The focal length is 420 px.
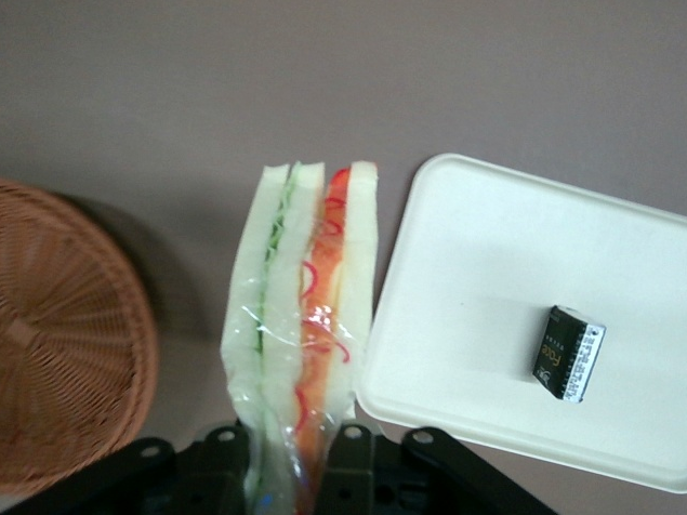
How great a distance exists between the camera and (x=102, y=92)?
1.280 feet

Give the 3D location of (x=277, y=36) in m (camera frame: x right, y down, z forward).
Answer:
(-0.060, -0.200, 0.381)

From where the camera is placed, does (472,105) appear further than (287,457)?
Yes

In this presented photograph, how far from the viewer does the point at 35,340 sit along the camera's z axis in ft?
1.357

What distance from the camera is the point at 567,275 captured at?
0.406 metres

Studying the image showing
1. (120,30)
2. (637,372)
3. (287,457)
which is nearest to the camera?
(287,457)

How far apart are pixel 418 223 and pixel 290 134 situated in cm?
14.7

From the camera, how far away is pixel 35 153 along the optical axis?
0.398 meters

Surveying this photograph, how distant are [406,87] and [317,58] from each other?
0.085 meters

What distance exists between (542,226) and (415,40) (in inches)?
8.25

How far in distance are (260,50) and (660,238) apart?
1.371ft

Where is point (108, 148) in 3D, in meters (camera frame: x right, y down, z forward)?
(-0.222, -0.103, 0.397)

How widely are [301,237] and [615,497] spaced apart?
488 mm

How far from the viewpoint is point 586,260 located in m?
0.404

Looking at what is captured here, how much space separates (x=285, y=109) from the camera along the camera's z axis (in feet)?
1.282

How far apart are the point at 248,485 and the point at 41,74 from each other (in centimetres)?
43.8

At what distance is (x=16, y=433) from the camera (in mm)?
423

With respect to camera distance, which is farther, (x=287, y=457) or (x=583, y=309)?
(x=583, y=309)

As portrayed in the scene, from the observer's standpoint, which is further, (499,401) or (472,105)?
(499,401)

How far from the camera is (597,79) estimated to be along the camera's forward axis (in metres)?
0.381

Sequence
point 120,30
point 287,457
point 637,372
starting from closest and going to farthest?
point 287,457 → point 120,30 → point 637,372

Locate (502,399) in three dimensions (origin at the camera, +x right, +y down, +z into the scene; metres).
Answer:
(0.163, 0.146, 0.425)

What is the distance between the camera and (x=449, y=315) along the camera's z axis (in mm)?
414
